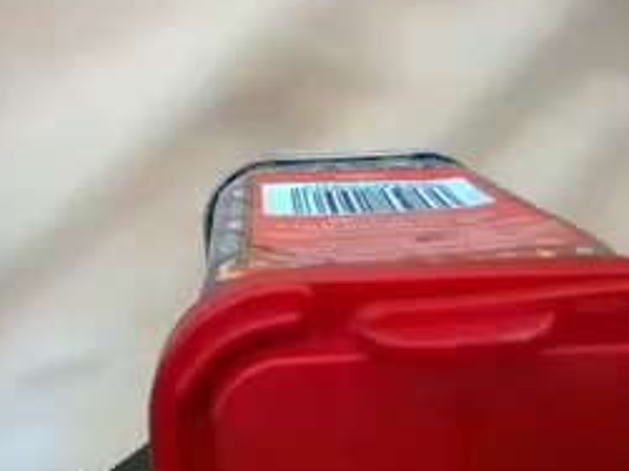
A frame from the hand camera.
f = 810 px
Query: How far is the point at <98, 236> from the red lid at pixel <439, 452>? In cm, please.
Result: 30.2 cm
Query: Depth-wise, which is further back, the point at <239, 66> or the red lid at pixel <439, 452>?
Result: the point at <239, 66>
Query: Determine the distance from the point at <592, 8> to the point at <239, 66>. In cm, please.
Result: 26.4 cm
